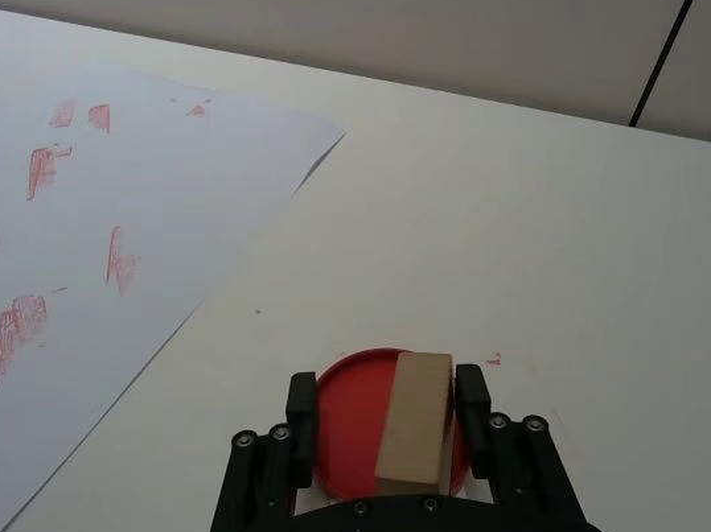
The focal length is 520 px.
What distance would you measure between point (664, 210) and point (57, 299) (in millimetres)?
308

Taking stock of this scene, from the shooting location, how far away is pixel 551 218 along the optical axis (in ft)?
0.897

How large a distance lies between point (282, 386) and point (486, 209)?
14.5 centimetres

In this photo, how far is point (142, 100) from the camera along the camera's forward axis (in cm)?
34.2

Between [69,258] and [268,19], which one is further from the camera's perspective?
[268,19]

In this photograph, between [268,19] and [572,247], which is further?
[268,19]

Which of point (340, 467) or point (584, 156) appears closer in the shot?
point (340, 467)

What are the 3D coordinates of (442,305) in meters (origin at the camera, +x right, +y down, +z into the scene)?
(0.040, 0.018, 0.238)

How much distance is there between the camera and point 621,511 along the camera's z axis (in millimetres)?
178

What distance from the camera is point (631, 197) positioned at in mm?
283

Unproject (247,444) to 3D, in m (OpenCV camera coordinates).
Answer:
(-0.030, 0.050, 0.149)

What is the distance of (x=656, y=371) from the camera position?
215 millimetres

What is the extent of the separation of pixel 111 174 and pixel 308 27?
17.2cm

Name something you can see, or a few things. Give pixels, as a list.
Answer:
- stamp (416, 420)

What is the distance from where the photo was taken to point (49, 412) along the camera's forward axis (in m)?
0.201

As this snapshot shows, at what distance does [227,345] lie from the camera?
22.2 cm

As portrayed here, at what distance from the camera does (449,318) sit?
0.763 feet

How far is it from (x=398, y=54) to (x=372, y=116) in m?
0.059
